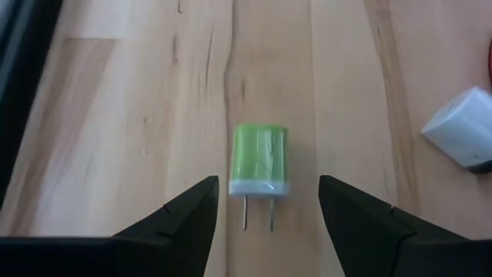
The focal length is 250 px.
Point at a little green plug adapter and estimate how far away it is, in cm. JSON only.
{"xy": [261, 161], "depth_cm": 11.4}
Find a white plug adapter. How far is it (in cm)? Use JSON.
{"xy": [463, 128], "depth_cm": 11.7}
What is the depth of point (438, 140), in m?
0.132
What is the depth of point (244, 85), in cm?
15.7
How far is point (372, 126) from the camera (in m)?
0.145
